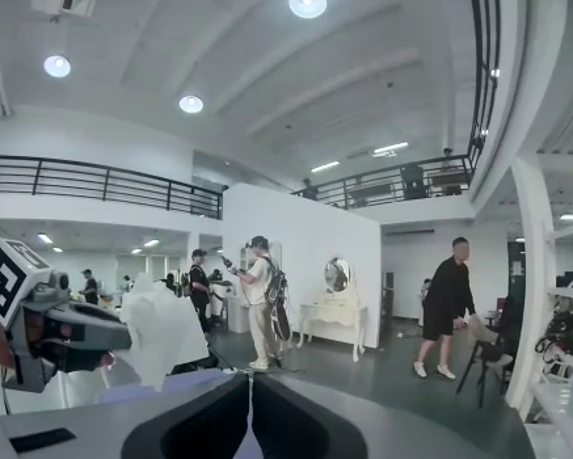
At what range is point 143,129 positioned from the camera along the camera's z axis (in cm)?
425.5

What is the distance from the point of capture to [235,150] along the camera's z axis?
6.27 meters

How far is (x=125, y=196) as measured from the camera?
364.5 cm

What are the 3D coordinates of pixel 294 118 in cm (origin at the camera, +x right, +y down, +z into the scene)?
(31.6, -347.0, 609.6)

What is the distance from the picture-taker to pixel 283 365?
2.29 metres

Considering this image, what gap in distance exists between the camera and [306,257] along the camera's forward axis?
11.819ft

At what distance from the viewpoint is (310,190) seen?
18.375 ft

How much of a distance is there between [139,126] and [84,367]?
607.2 cm

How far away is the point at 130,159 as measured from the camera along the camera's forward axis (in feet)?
12.77

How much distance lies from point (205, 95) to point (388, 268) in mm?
6785

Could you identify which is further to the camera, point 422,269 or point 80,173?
point 422,269

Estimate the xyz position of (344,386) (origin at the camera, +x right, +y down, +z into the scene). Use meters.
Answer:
(0.731, 1.717, 1.797)

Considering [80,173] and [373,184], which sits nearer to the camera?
[80,173]

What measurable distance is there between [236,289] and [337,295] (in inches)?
89.41

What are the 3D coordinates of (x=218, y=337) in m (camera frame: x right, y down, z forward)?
(-1.304, 2.091, 3.306)

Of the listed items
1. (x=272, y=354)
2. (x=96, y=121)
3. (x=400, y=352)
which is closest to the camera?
(x=272, y=354)

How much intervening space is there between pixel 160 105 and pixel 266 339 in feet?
20.67

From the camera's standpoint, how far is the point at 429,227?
4.53 m

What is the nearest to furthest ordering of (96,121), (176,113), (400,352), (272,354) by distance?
(272,354) → (400,352) → (96,121) → (176,113)

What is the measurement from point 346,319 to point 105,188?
5.26 meters

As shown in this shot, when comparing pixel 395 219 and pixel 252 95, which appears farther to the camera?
pixel 252 95

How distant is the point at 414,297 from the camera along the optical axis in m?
4.53

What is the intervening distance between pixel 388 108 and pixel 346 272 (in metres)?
5.16
